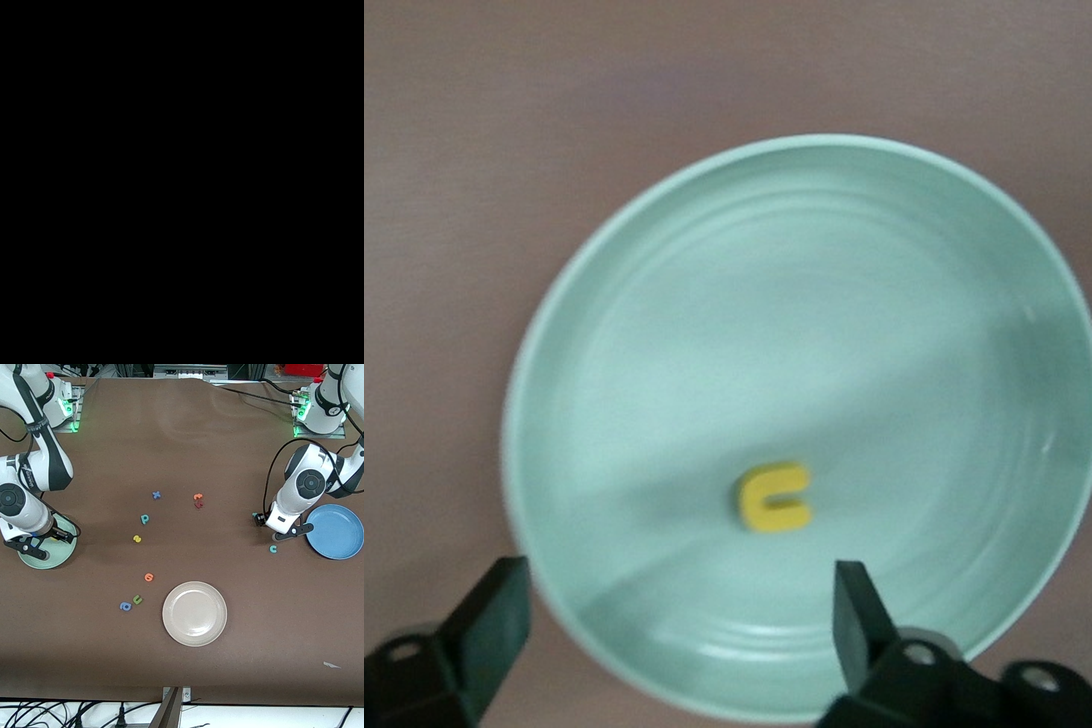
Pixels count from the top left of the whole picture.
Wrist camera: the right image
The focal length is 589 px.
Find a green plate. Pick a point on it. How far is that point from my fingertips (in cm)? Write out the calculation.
Where the fingertips would meet: pixel (685, 580), depth ≈ 16.4 cm
Green plate: pixel (841, 290), depth ≈ 19.9 cm
Ahead = object depth - fingertip depth = 19.9 - 16.4 = 3.5 cm
Right of the fingertips ≈ 5.1 cm
Down from the fingertips ≈ -8.6 cm
Total distance = √(ahead² + right² + down²) = √(3.5² + 5.1² + (-8.6)²) = 10.6 cm
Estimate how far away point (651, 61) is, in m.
0.18
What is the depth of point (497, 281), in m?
0.19
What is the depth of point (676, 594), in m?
0.21
